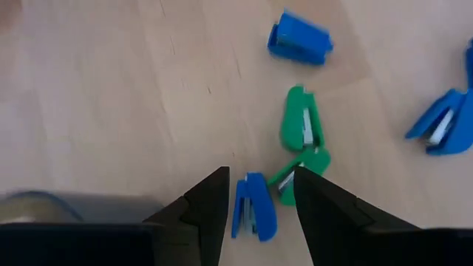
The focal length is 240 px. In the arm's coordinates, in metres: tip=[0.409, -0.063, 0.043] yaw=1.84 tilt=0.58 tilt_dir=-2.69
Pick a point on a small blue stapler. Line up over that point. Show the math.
Small blue stapler: pixel (254, 207)
Spot straight below the gripper: (262, 179)
Offset right in the image ≈ -0.005 m
Offset up in the image ≈ -0.016 m
Image right, in the arm's axes = (cos(yaw), sin(yaw)) = (cos(1.84), sin(1.84)) = (-0.266, 0.964)
Image up, in the arm's axes = (-sin(yaw), cos(yaw)) = (-0.964, -0.266)
Move = offset right × image right + offset up × image up = -0.005 × (-0.266, 0.964) + (-0.016) × (-0.964, -0.266) = (0.017, -0.001) m
Target = tip + move = (0.409, -0.063) + (0.017, -0.001) = (0.426, -0.064) m
Distance to move = √(0.017² + (-0.001)²) = 0.017 m
Already lined up (within 0.02 m)? 0.017 < 0.02, so yes
